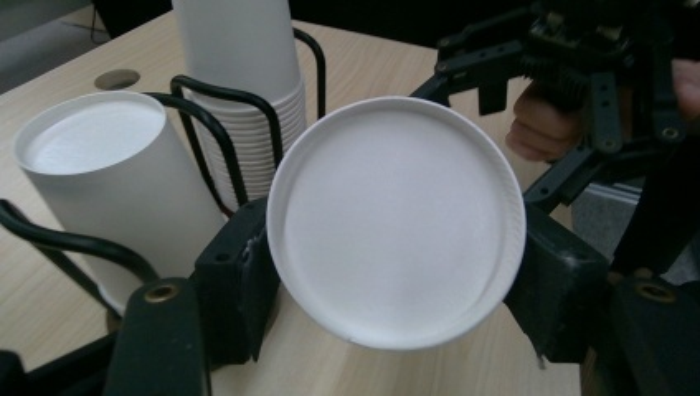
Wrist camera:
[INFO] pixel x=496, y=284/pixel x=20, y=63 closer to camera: pixel x=496, y=284
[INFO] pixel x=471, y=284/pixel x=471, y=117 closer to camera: pixel x=471, y=284
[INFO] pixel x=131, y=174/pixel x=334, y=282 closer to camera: pixel x=334, y=282
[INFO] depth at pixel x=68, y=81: 41 centimeters
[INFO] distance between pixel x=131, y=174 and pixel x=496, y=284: 13 centimeters
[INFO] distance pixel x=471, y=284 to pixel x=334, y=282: 3 centimeters
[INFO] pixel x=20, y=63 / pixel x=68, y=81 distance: 159 centimeters
